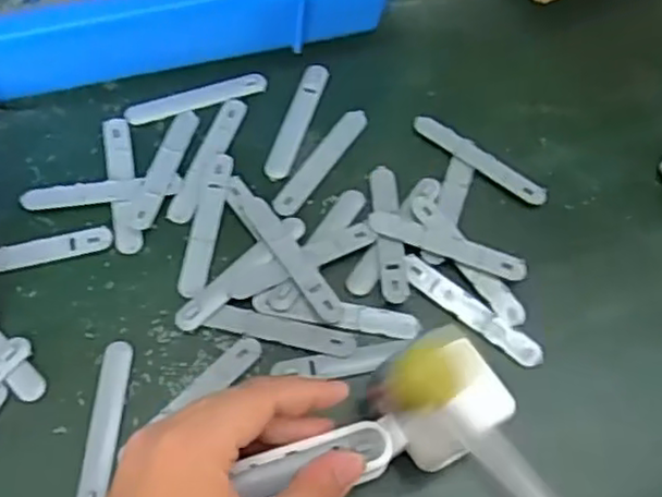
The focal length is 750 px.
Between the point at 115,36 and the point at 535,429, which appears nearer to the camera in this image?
the point at 535,429

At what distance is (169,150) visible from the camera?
0.472m

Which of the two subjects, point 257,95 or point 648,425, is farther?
point 257,95

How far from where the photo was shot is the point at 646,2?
586 millimetres

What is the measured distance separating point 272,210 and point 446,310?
0.120 m

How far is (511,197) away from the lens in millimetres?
475

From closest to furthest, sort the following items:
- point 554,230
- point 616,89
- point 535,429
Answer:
point 535,429 < point 554,230 < point 616,89

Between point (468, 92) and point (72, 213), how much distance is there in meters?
0.279

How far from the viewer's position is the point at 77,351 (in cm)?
41.4

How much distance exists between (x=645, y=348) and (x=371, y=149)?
20.7 cm

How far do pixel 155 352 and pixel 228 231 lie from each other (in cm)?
8.5

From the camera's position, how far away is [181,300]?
1.416 ft

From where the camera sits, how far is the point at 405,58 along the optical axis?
1.735 feet

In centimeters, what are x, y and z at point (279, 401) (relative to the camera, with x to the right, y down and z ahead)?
(-2.3, 6.8, 33.5)

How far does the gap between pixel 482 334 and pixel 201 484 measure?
0.196 metres

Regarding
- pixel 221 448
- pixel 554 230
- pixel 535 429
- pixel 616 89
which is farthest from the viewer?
pixel 616 89

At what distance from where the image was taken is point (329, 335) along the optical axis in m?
0.425

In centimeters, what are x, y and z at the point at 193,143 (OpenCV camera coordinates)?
(-8.9, -6.8, 47.7)

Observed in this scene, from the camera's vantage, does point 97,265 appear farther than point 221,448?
Yes

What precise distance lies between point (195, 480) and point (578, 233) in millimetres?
288

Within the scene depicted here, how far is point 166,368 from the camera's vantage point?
41.4cm

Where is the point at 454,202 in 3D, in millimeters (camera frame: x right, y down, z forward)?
(77, -29, 467)

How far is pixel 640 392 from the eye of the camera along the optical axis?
1.454ft
